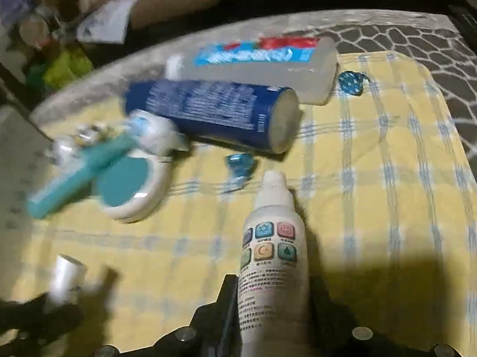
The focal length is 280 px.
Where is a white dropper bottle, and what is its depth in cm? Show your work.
Position in the image: (274, 265)
Opposite edges: (238, 277), (309, 272)
Size in the image = sqrt((309 - 238)**2 + (277 - 272)**2) = 71 px
True size ~ 2.8 cm
Distance = focal length * true size / size in the image = 280 * 2.8 / 71 = 11.0 cm
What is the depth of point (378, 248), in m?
0.155
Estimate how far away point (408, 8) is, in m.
0.554
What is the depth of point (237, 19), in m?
0.689
